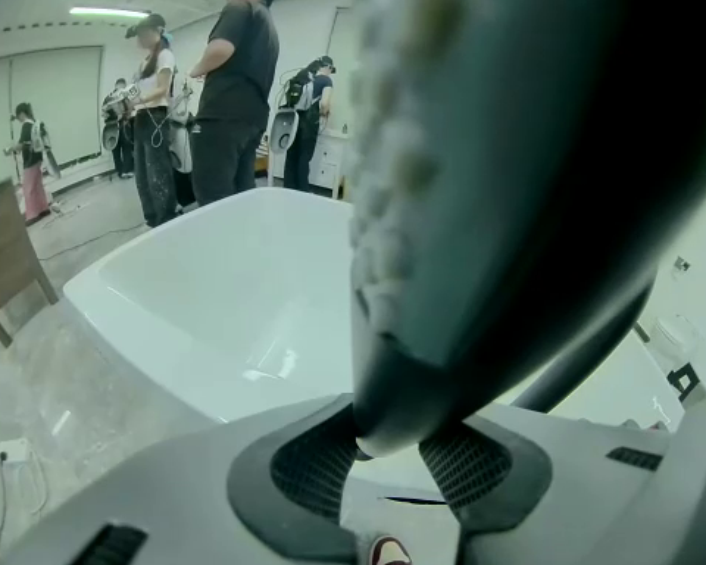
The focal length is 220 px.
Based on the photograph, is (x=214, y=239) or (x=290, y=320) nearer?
(x=214, y=239)

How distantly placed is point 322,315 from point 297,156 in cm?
196.8

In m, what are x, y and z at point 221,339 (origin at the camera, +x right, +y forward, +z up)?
(-0.412, 0.638, -0.172)

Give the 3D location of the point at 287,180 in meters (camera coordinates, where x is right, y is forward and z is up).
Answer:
(-0.734, 2.324, 1.124)

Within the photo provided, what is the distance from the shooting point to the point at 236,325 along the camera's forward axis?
0.699 meters

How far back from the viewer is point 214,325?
61.7 cm

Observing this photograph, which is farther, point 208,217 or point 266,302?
point 266,302

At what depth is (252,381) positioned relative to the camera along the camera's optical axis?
0.831 feet

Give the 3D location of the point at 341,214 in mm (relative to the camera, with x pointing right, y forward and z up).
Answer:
(-42, 786, 247)

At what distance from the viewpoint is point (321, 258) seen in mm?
852

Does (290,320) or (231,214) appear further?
(290,320)

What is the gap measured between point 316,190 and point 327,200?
6.881 feet

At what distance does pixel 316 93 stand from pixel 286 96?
30.7 cm

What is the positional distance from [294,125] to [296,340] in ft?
6.947

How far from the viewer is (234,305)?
0.697 metres

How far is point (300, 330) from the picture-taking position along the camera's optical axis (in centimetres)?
87.5

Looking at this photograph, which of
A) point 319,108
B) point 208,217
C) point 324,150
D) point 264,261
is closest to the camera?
point 208,217

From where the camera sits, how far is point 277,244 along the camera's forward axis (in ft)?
2.758

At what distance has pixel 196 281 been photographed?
559mm

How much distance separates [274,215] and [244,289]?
294 millimetres

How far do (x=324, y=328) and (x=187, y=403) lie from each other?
689mm

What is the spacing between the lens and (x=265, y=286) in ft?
2.694

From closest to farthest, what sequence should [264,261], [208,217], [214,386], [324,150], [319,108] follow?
[214,386] → [208,217] → [264,261] → [319,108] → [324,150]
